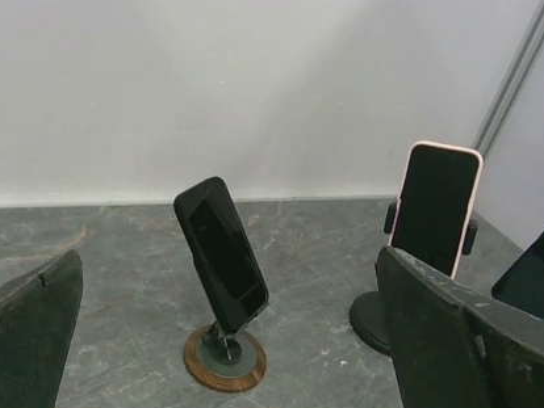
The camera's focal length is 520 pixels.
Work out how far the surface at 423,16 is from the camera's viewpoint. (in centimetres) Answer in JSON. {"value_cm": 86.8}
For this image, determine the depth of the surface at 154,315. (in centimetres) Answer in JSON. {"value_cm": 60.4}
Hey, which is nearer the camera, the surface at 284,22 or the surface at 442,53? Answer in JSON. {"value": "surface at 284,22"}
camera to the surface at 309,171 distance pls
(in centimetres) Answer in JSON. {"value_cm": 94.8}
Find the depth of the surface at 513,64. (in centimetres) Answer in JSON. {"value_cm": 100.8}
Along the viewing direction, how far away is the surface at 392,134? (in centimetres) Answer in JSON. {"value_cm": 98.3}
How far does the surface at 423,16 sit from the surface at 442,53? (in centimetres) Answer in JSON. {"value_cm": 8.8}
